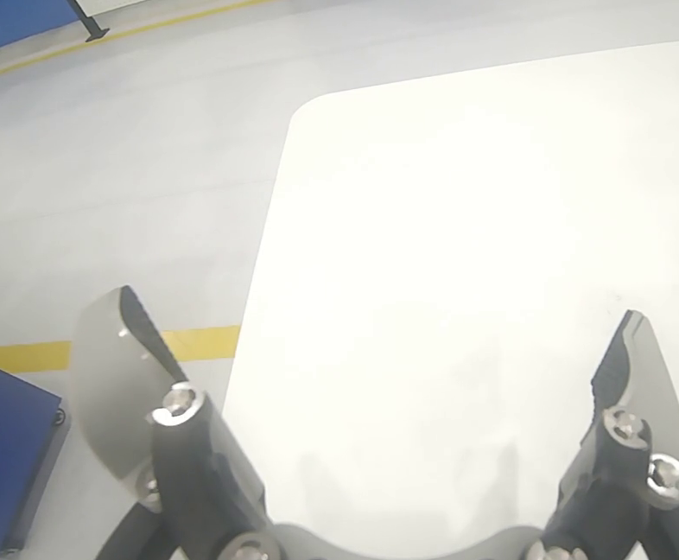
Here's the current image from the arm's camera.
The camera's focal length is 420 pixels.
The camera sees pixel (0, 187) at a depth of 229.0 cm.
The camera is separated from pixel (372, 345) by 31.4 cm.
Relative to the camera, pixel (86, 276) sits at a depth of 166.1 cm.
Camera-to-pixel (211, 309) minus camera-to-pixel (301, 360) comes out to 105.7 cm.
